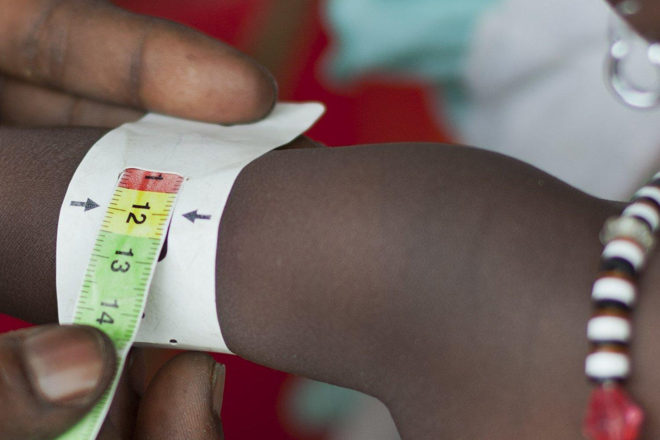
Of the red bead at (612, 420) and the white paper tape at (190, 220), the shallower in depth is the red bead.
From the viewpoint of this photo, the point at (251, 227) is 0.199 m away.
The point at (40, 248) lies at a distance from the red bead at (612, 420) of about 0.118 m.
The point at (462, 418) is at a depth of 0.189 m.
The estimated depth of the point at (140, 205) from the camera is 0.206 m.
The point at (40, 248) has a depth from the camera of 0.216 m.
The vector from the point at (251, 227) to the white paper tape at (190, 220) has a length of 0.012 m.
